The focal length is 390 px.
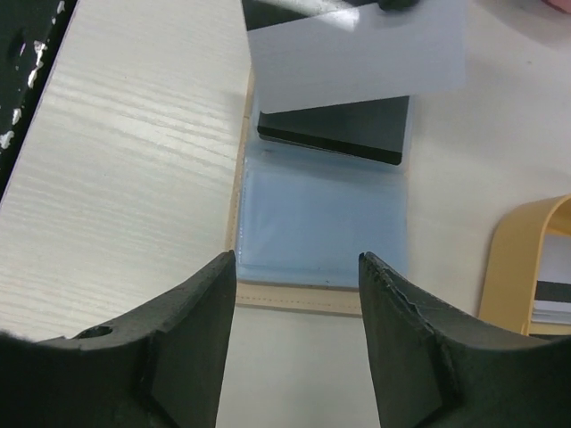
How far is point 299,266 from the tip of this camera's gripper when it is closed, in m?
0.055

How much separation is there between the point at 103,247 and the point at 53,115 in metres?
0.071

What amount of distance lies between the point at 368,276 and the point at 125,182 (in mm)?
139

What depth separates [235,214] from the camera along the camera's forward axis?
208 millimetres

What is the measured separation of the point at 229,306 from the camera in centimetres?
13.0

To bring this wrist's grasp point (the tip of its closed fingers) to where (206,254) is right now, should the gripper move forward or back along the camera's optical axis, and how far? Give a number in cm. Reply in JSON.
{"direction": "forward", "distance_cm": 5.5}

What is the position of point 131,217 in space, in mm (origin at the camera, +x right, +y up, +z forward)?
(-78, -2, 199)

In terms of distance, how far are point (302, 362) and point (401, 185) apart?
0.115 meters

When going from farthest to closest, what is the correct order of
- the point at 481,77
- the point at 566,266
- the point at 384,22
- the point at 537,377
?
the point at 481,77
the point at 566,266
the point at 384,22
the point at 537,377

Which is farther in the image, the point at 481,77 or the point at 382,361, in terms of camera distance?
the point at 481,77

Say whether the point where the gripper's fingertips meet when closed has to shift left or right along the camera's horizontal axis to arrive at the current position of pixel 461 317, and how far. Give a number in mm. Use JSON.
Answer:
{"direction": "right", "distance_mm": 34}

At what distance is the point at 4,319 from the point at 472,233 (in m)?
0.259

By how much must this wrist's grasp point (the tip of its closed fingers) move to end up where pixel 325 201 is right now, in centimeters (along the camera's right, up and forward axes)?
(1.8, 2.4, 6.2)

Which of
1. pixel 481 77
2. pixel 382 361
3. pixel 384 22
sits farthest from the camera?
pixel 481 77

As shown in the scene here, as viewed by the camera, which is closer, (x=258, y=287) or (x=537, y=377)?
(x=537, y=377)

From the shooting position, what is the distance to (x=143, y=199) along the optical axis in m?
0.201

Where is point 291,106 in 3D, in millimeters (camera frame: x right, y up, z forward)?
(3, 45, 162)

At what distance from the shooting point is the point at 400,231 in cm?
21.9

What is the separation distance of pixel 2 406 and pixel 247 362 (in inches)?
6.91

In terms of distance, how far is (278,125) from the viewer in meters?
0.207

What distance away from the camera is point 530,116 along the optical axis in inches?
10.36

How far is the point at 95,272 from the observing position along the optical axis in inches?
7.56

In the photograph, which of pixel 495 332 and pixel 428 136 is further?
pixel 428 136

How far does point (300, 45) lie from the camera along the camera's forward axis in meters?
0.153

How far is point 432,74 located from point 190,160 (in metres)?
0.127

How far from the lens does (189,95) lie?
212mm

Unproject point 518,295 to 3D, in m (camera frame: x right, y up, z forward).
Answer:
(0.127, -0.044, 0.204)
